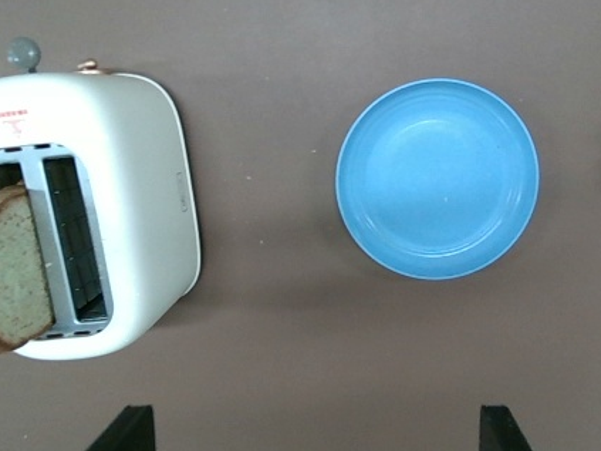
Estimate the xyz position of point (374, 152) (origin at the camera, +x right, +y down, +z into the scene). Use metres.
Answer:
(0.074, -0.072, 0.543)

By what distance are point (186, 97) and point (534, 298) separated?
417mm

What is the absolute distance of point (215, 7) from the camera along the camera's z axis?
21.10 inches

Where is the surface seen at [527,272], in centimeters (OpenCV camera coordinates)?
(24.0, 5.0, 56.1)

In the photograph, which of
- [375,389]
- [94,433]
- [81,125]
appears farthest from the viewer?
[94,433]

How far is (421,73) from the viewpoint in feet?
1.73

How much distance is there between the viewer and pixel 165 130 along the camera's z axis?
517mm

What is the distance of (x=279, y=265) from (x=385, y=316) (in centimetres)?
12.7

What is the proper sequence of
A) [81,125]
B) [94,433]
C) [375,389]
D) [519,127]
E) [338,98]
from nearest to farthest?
[81,125] → [519,127] → [338,98] → [375,389] → [94,433]

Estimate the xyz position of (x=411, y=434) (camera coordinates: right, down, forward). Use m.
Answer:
(0.126, 0.236, 0.620)

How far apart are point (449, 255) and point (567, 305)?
143mm

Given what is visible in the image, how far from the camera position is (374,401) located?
0.61 meters

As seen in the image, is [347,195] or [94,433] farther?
[94,433]

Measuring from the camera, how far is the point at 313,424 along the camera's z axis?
630 millimetres

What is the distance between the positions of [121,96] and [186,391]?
34.3cm

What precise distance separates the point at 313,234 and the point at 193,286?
5.56 inches

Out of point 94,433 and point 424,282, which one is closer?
point 424,282

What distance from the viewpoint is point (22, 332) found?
41.5 cm

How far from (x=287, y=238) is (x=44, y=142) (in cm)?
25.0

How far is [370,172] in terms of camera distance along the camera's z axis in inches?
21.60

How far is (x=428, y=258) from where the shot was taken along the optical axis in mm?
558

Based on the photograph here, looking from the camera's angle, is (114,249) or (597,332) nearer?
(114,249)

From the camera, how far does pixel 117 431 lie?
13.9 centimetres
